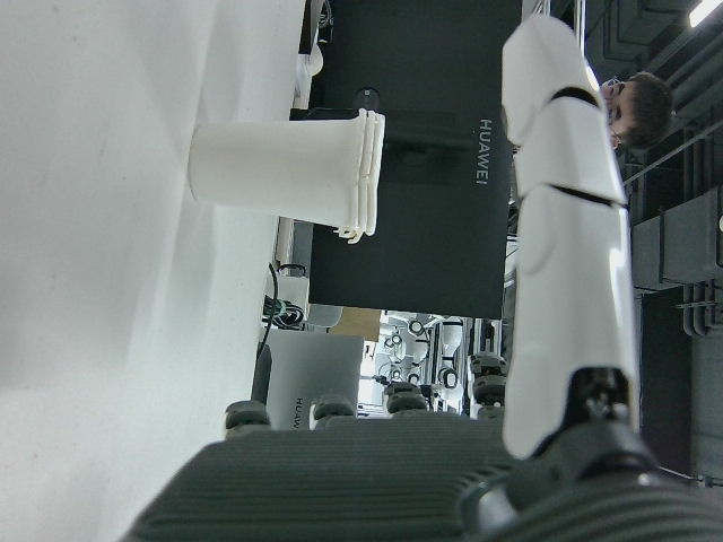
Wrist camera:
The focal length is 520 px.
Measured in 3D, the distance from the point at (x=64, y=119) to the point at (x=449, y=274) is 0.68 meters.
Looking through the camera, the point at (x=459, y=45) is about 0.86 meters away.
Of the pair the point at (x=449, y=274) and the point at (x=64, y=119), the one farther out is the point at (x=449, y=274).
